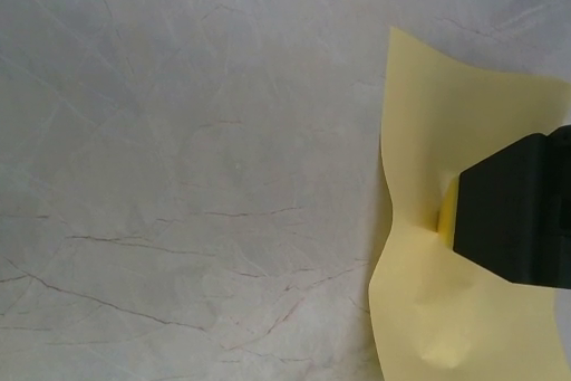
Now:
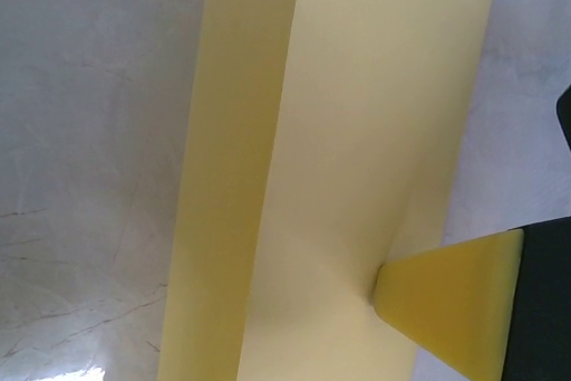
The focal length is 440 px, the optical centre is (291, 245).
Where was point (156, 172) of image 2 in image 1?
[353, 189]
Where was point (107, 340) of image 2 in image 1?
[329, 290]
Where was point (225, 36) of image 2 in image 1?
[385, 111]
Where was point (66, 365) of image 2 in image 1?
[310, 302]
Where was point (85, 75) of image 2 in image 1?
[322, 136]
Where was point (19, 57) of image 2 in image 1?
[297, 128]
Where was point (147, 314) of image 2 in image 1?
[349, 277]
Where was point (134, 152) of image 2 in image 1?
[342, 177]
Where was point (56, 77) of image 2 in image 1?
[310, 137]
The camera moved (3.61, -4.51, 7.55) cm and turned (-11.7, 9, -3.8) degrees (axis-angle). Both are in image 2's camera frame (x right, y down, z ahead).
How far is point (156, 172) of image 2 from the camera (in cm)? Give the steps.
Same point in image 1: (353, 189)
Lens distortion: small
With the camera's turn undone = (353, 189) rotated by (11.7, -9, 3.8) degrees = (291, 97)
Shift in x = 291 - 156 = 135 px
Pixels from centre = 291 - 291 = 0 px
Depth = (focal length × move right - pixels from centre × move ahead) / shift = (440 × 3.61 - 0 × 7.55) / 135 = (1588.4 - 0) / 135 = 1588.4 / 135 = 11.8 cm
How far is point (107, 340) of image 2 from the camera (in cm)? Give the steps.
Same point in image 1: (329, 290)
Lens distortion: small
With the camera's turn undone = (329, 290) rotated by (11.7, -9, 3.8) degrees = (259, 200)
Shift in x = 259 - 107 = 152 px
Pixels from centre = 259 - 291 = -32 px
Depth = (focal length × move right - pixels from centre × move ahead) / shift = (440 × 3.61 - (-32) × 7.55) / 152 = (1588.4 - (-241.6)) / 152 = 1830 / 152 = 12.0 cm
